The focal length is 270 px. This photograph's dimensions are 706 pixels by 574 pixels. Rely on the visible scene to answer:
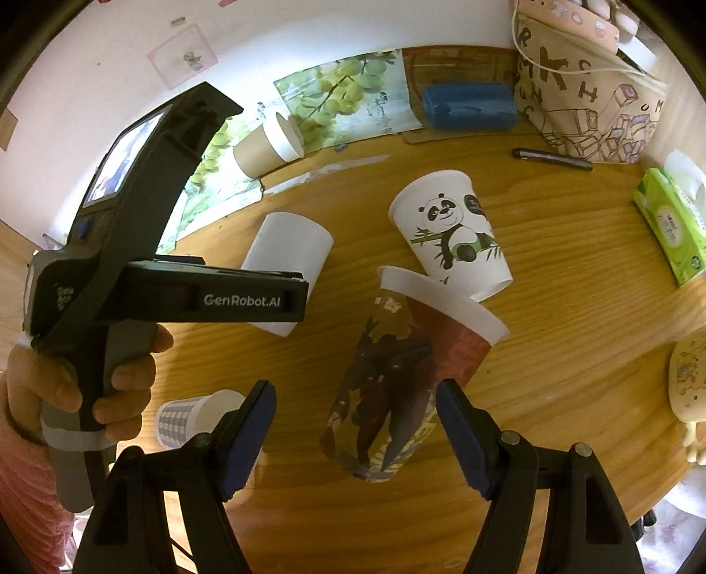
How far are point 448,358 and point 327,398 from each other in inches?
4.44

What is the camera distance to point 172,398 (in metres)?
0.24

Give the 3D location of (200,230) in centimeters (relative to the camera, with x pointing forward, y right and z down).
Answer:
(30.9, -21.0, -10.8)

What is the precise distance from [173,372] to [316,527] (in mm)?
219

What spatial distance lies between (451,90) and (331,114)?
0.16 meters

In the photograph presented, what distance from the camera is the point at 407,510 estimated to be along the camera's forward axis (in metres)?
0.16

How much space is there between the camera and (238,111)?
3.78 inches

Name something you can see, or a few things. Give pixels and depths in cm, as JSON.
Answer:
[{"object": "panda cup", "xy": [455, 239], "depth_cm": 15.7}, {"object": "dark printed cup", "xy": [397, 375], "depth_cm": 12.8}]

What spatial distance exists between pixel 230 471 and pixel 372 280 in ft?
0.60

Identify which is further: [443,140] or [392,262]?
[443,140]

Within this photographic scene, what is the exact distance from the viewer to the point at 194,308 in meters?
0.09

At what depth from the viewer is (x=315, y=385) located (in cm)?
20.9

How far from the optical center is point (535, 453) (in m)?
0.06

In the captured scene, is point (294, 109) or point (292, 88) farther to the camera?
point (294, 109)

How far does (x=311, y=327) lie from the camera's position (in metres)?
0.23

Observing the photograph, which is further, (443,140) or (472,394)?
(443,140)

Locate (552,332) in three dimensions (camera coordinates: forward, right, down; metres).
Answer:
(0.175, 0.155, 0.016)

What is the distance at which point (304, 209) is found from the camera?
0.27m
